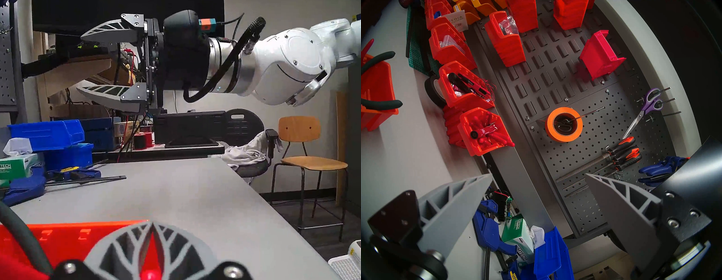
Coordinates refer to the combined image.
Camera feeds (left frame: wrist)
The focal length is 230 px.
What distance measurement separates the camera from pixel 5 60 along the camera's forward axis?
596 mm

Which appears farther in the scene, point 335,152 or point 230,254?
point 335,152

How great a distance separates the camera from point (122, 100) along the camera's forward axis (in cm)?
27.1

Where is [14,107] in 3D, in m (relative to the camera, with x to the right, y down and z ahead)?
(-0.509, -0.110, 0.630)

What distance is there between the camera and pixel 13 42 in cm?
62.5

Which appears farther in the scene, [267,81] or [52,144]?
[52,144]

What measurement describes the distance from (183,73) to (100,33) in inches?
5.20

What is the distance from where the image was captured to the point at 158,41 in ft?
0.93

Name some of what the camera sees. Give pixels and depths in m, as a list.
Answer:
- tissue box (16, 166): 0.497 m

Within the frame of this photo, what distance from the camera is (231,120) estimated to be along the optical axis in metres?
2.03

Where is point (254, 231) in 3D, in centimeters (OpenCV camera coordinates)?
(9.8, 11.7, 29.2)

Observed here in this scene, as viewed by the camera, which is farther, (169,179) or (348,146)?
(348,146)

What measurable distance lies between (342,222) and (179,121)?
5.499 ft

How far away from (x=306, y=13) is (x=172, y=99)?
1727mm

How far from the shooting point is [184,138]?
3.340 ft

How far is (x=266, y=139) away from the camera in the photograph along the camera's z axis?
1827 millimetres

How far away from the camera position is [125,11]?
1.981 feet

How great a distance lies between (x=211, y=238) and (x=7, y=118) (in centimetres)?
68.4
